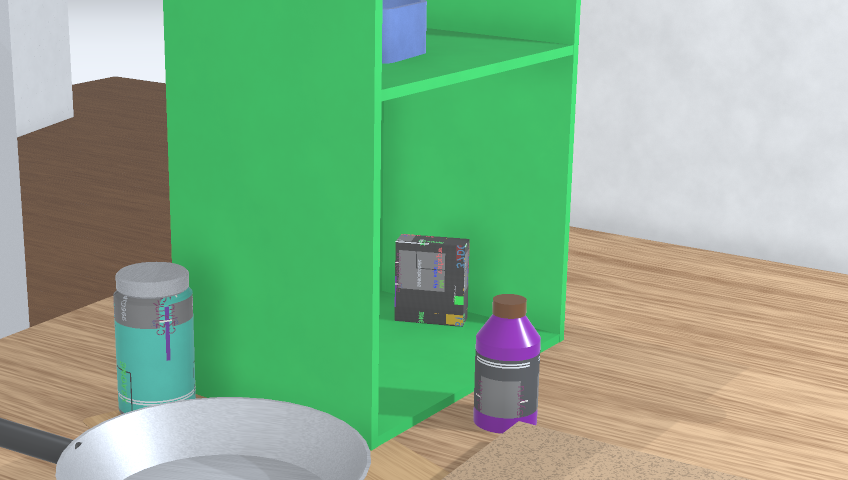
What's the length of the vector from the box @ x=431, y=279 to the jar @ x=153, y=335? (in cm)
35 cm.
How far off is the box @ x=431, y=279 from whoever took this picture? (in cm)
146 cm.
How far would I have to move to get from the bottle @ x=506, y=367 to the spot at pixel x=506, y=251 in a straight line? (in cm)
27 cm.
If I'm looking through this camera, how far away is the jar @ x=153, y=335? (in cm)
121 cm.
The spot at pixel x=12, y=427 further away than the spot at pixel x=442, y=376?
No.
